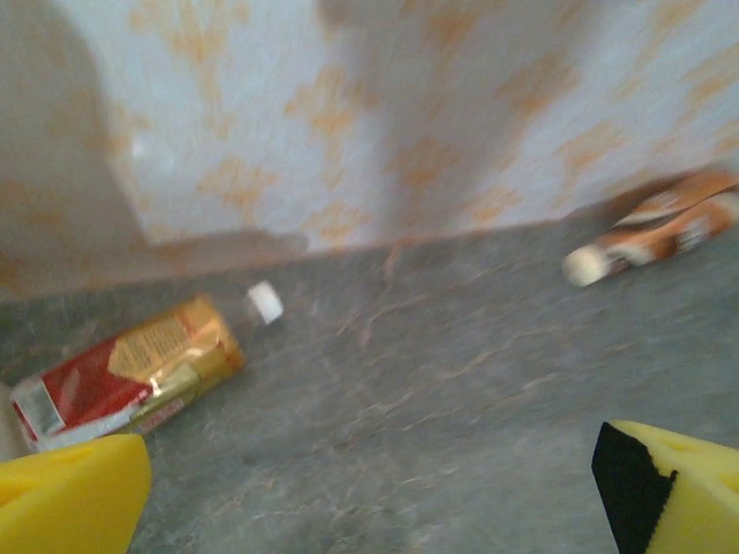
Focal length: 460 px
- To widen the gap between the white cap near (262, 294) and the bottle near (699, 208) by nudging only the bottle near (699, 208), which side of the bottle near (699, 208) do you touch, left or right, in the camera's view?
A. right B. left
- B
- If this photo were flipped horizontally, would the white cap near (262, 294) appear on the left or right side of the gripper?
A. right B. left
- A
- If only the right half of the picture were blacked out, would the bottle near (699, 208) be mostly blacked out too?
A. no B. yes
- B
